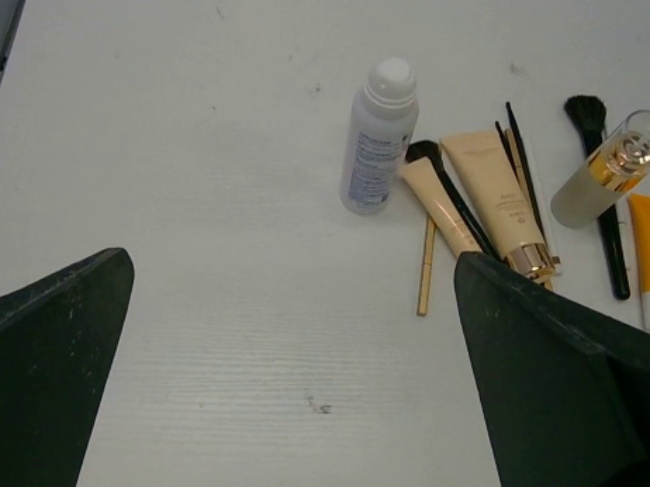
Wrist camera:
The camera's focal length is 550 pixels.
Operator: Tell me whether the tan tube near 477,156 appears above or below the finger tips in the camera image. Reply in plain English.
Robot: The tan tube near 477,156 appears above the finger tips in the camera image.
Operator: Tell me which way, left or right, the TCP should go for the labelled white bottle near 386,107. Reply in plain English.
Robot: With the gripper as reference, the labelled white bottle near 386,107 sits to the right.
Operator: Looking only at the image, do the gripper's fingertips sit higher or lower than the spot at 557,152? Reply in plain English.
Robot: The gripper's fingertips are lower in the image.
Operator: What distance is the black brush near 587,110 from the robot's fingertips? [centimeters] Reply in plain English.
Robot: The black brush near 587,110 lies roughly 42.7 cm from the fingertips.
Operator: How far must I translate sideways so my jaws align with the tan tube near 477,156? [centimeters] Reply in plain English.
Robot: The side offset from the fingertips to the tan tube near 477,156 works out to 13.9 cm right.
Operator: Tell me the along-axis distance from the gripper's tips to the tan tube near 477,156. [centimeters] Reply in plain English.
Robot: The forward distance from the fingertips along the gripper's axis to the tan tube near 477,156 is 23.5 cm.
